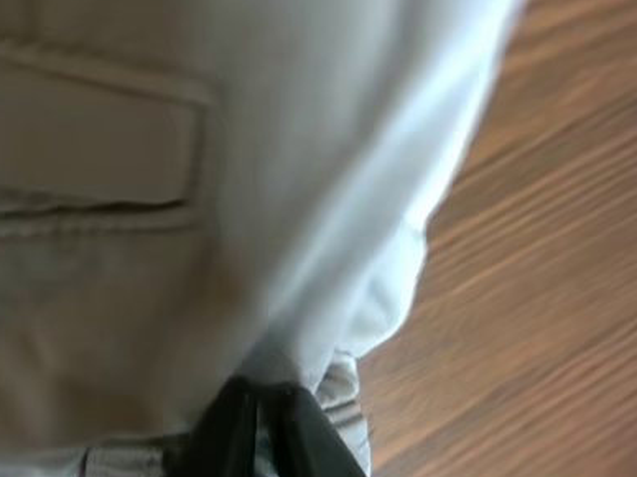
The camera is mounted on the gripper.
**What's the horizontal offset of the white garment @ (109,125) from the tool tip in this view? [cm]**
Best guess: 3.2 centimetres left.

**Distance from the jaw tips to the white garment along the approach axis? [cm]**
3.6 centimetres along the approach axis.

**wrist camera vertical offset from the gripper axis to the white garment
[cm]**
Just 4.1 centimetres up.

